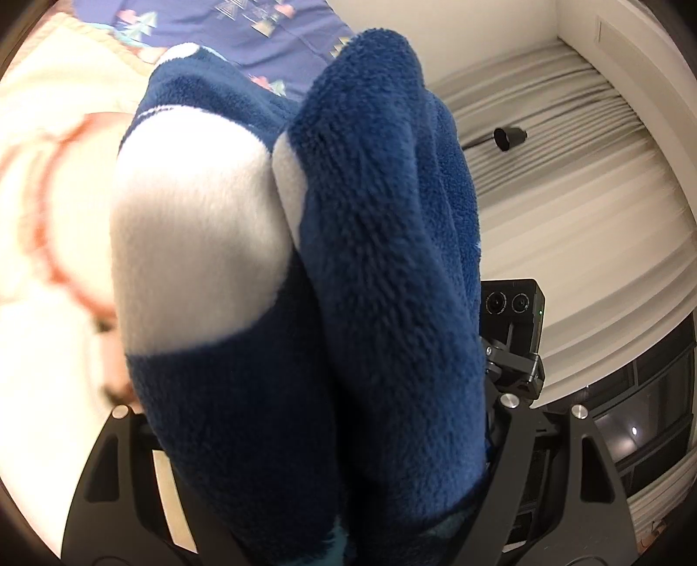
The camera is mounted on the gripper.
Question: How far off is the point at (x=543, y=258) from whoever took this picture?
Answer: Approx. 101.9 cm

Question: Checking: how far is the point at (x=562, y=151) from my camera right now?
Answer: Approx. 92.9 cm

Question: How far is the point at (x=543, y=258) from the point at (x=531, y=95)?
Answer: Approx. 94.4 cm

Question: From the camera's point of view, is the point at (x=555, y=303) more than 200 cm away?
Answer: No

